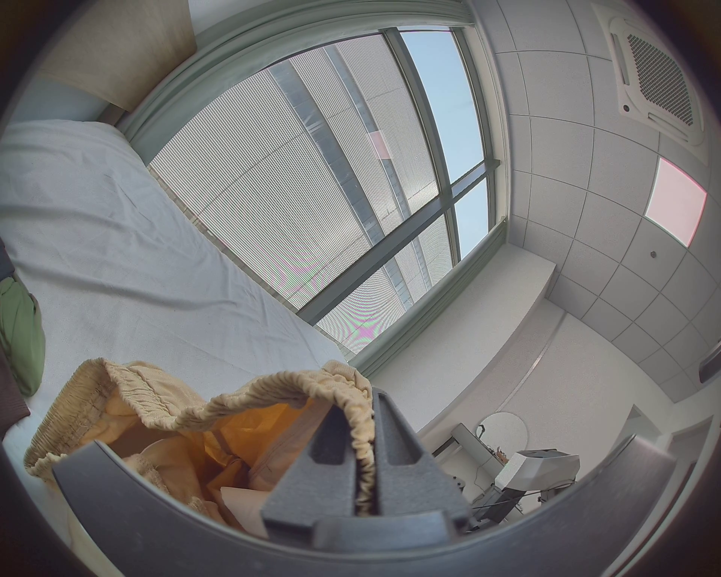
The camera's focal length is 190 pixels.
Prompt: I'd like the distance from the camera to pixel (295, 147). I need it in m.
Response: around 0.90 m

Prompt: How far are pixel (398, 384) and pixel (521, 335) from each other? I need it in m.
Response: around 1.95 m

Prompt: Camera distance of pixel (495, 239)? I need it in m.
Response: around 2.17 m

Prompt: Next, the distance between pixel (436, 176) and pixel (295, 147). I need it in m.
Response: around 1.23 m

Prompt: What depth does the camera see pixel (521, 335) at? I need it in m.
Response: around 2.23 m

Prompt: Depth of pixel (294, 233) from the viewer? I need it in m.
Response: around 1.15 m

